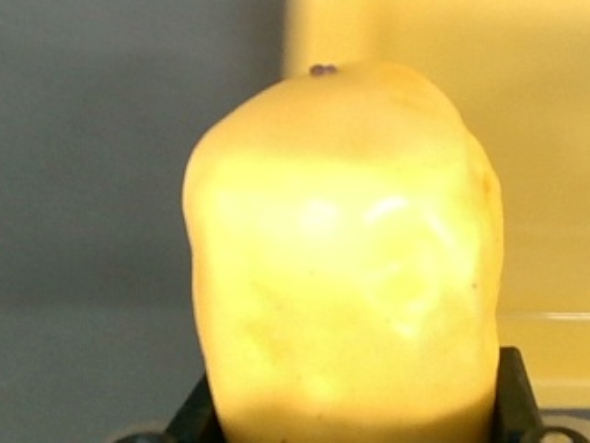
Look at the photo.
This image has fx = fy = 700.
Depth difference? the point at (111, 73) vs. the potato at pixel (346, 286). Measure in centimeters. Answer in a sentence.
Relative to the potato at pixel (346, 286), the point at (111, 73) is further back by 13 cm.
Under 20 cm from the camera, the point at (572, 331)? Return a boolean.
false
Hey, which is nearer the camera, the point at (268, 391) or the point at (395, 38)? Answer in a sentence.
Of the point at (268, 391) and the point at (395, 38), the one in front from the camera's view is the point at (268, 391).
Need depth of the point at (532, 438) from the camera. Measure in centimeters. Answer in a sentence.
In this image, the depth of the point at (532, 438) is roughly 12 cm.
Pick the nearer of the point at (114, 306) and the point at (85, 98). Answer in a sentence.
Between the point at (114, 306) and the point at (85, 98), the one that comes first in depth is the point at (85, 98).
How far is it from the potato at pixel (346, 286) over to the point at (572, 331) (centimeters)? Answer in a sentence.
The point at (572, 331) lies at a distance from the potato at pixel (346, 286) of about 19 cm.
